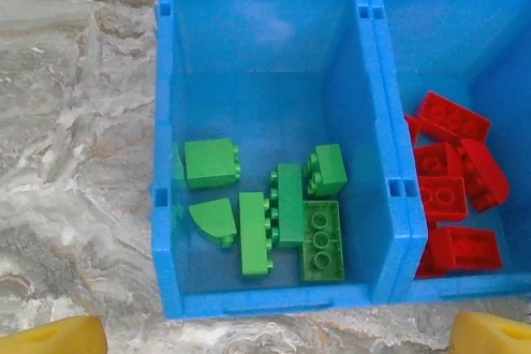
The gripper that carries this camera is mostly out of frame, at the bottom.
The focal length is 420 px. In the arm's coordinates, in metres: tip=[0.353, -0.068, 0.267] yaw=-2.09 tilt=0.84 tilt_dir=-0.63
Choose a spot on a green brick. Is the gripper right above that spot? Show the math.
Green brick: at (214, 167)
Going straight down, the gripper lands at: (237, 345)
Error right in the picture ~ -0.023 m
Error up in the picture ~ 0.131 m
Picture right, in the arm's axes = (cos(yaw), sin(yaw)) = (cos(-2.09), sin(-2.09)) = (-0.496, -0.868)
Picture up, in the arm's axes = (-sin(yaw), cos(yaw)) = (0.868, -0.496)
Move = error right * picture right + error up * picture up = -0.023 * (-0.496, -0.868) + 0.131 * (0.868, -0.496) = (0.125, -0.045) m
New position = tip + move = (0.353, -0.068) + (0.125, -0.045) = (0.478, -0.113) m
Length of the move = sqrt(0.125**2 + (-0.045)**2) = 0.133 m
Lined up (within 0.02 m)? 0.133 >= 0.02, so no
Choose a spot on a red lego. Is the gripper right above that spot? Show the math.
Red lego: at (444, 119)
Going straight down, the gripper lands at: (237, 345)
Error right in the picture ~ 0.185 m
Error up in the picture ~ 0.194 m
Picture right, in the arm's axes = (cos(yaw), sin(yaw)) = (cos(-2.09), sin(-2.09)) = (-0.496, -0.868)
Picture up, in the arm's axes = (-sin(yaw), cos(yaw)) = (0.868, -0.496)
Move = error right * picture right + error up * picture up = 0.185 * (-0.496, -0.868) + 0.194 * (0.868, -0.496) = (0.077, -0.257) m
New position = tip + move = (0.353, -0.068) + (0.077, -0.257) = (0.430, -0.325) m
Length of the move = sqrt(0.077**2 + (-0.257)**2) = 0.268 m
Lined up (within 0.02 m)? 0.268 >= 0.02, so no
